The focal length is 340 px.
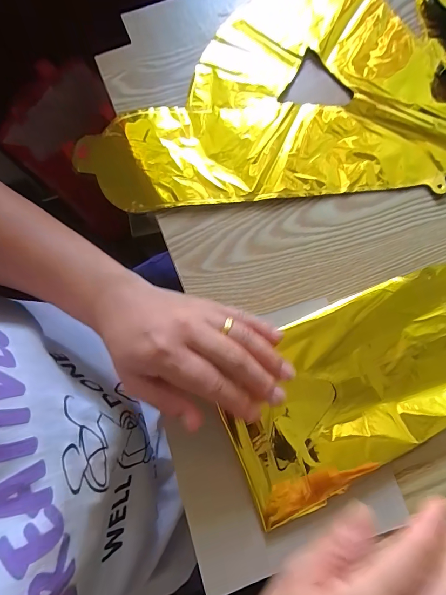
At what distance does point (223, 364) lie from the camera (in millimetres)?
223

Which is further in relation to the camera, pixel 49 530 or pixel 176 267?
pixel 176 267

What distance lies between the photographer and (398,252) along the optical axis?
0.303 m

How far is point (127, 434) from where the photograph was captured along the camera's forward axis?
10.96 inches

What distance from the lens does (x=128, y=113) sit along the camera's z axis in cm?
36.4

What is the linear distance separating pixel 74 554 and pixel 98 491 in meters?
0.038

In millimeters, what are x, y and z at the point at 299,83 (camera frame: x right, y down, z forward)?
(84, -223, 366)

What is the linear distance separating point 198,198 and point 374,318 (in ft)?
0.638

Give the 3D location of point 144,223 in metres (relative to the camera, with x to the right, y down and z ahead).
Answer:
(-0.167, -0.159, 0.794)

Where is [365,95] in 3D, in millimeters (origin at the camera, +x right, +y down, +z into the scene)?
(150, -206, 349)

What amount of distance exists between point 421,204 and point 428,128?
83mm

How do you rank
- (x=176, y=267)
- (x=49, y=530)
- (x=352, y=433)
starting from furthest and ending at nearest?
1. (x=176, y=267)
2. (x=352, y=433)
3. (x=49, y=530)

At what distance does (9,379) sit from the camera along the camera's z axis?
0.679 ft

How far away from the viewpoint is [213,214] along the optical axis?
0.330m

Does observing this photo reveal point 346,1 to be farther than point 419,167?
Yes

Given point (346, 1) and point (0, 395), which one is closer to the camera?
point (0, 395)

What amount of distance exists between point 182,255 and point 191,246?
0.012m

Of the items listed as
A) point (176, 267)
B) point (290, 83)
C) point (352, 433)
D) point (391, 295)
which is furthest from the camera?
point (290, 83)

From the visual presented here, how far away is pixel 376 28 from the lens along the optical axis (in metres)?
0.373

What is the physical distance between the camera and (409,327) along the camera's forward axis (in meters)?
0.280

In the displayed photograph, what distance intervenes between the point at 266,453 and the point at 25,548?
158mm

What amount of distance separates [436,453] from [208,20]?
19.26 inches

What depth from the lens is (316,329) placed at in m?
0.285
